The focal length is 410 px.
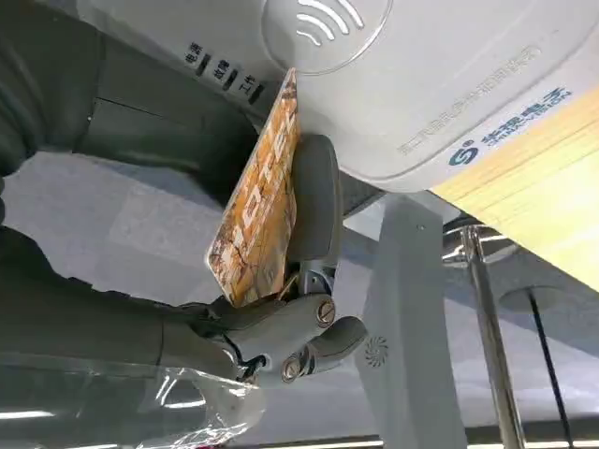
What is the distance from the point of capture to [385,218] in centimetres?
137.8

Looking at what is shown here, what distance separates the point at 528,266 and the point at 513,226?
1802 mm

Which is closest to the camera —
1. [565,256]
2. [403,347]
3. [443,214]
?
[565,256]

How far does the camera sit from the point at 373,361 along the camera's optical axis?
3.692 feet

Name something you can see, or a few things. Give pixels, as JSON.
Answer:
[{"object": "white card sensor", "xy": [409, 84]}, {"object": "orange patterned card", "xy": [259, 200]}]

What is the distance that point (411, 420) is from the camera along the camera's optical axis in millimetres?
956

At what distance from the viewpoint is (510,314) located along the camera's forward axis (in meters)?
2.225

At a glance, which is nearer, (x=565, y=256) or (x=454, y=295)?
(x=565, y=256)

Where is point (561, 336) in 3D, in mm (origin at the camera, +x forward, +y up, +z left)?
(2460, -669, -1559)

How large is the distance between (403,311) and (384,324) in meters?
0.069

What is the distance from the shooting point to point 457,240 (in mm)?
1610

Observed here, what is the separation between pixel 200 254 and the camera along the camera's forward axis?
5.792ft

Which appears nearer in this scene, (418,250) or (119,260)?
(418,250)

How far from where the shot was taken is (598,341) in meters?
2.495

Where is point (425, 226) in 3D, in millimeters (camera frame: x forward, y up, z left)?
(1333, -8, -407)

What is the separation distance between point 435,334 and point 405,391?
0.213 meters

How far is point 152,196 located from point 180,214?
0.138 metres

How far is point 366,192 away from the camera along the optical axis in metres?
1.357
